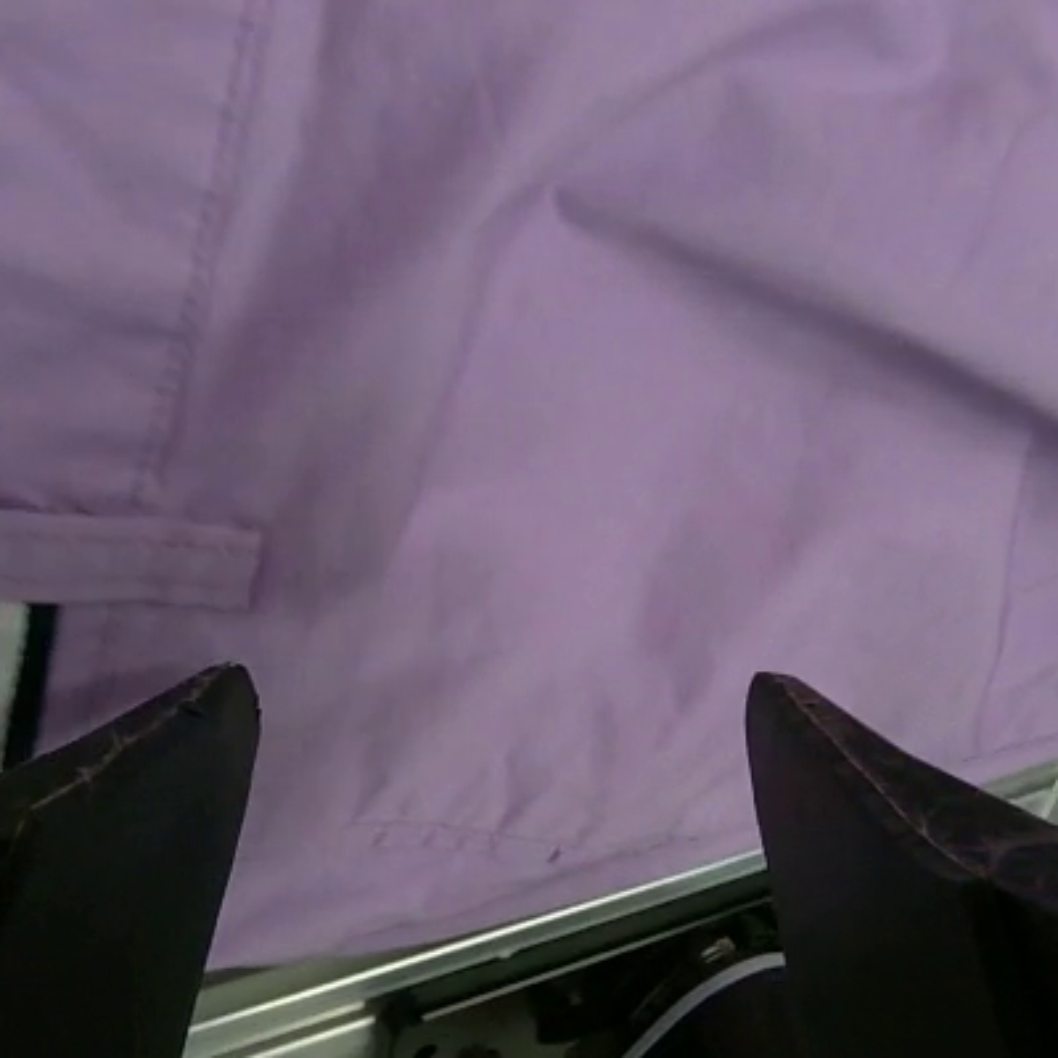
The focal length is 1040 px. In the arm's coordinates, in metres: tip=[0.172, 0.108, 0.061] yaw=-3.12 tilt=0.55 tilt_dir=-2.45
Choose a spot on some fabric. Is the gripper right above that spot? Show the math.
Fabric: pixel (498, 339)
Where the gripper would land: (388, 544)
Gap right in the picture ~ 0.024 m
Gap up in the picture ~ 0.033 m
Picture right, in the arm's axes = (cos(yaw), sin(yaw)) = (cos(-3.12), sin(-3.12)) = (-1.000, -0.022)
Picture up, in the arm's axes = (-sin(yaw), cos(yaw)) = (0.022, -1.000)
Move = gap right * picture right + gap up * picture up = 0.024 * (-1.000, -0.022) + 0.033 * (0.022, -1.000) = (-0.023, -0.034) m
New position = tip + move = (0.172, 0.108) + (-0.023, -0.034) = (0.149, 0.074) m
Distance to move = sqrt((-0.023)**2 + (-0.034)**2) = 0.041 m
Lined up (within 0.02 m)? 0.041 >= 0.02, so no
